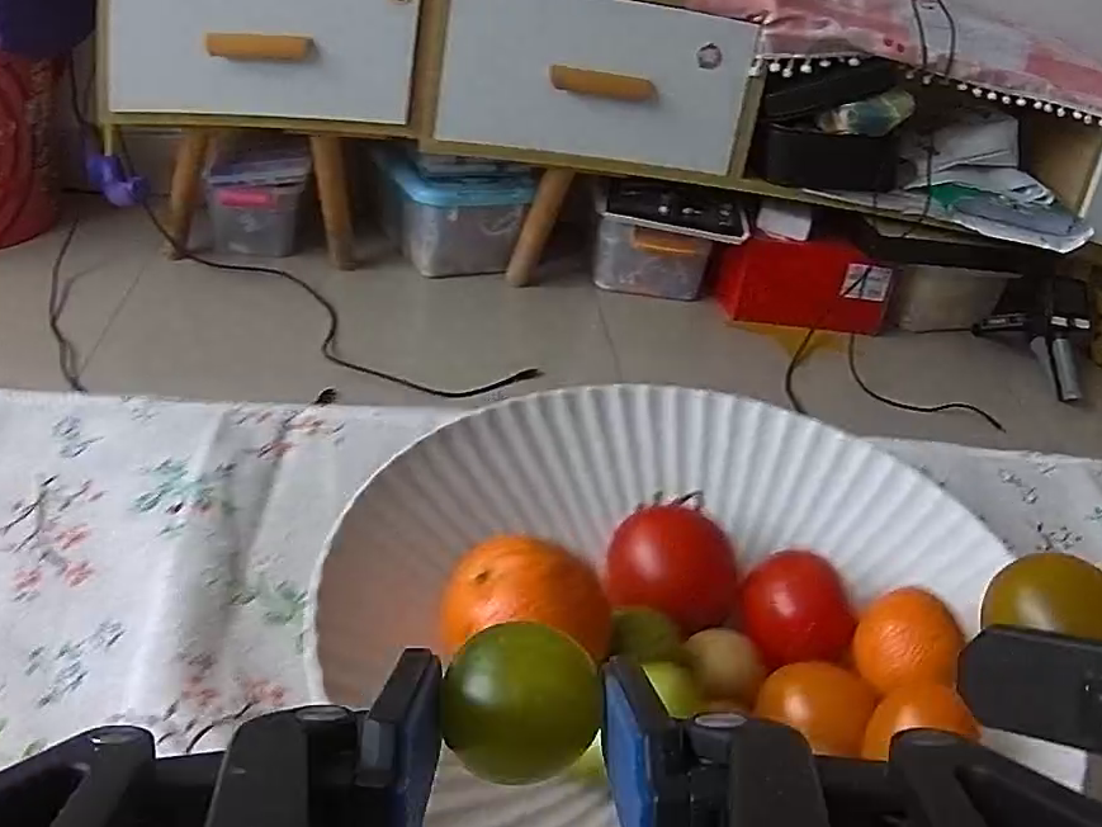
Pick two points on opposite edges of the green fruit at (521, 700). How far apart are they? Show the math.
True size ≈ 2.6 cm
Endpoints: (521, 622), (521, 784)
Apparent size = 784 - 622 = 162 px
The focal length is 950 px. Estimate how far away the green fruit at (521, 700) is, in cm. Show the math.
Depth = focal length · true size / apparent size = 950 · 2.6 / 162 = 15.2 cm
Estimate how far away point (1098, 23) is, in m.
1.22
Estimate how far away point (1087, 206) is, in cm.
112.8
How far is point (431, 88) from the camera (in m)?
1.02
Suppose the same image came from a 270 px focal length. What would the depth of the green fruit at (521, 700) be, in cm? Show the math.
Depth = focal length · true size / apparent size = 270 · 2.6 / 162 = 4.3 cm
